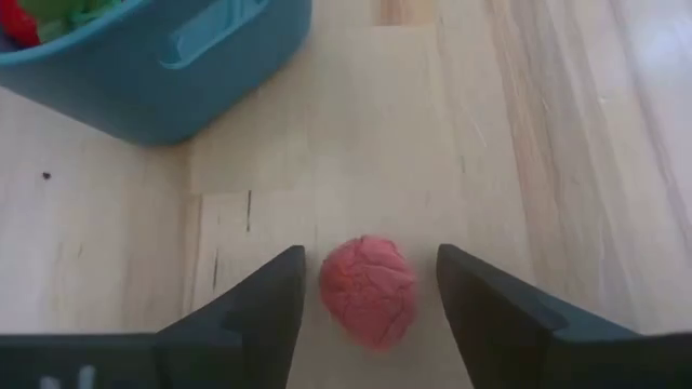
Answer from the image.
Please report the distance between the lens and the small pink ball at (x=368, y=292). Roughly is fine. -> 9 cm.
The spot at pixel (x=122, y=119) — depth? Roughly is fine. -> 10 cm.
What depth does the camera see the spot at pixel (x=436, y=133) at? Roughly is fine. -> 12 cm.
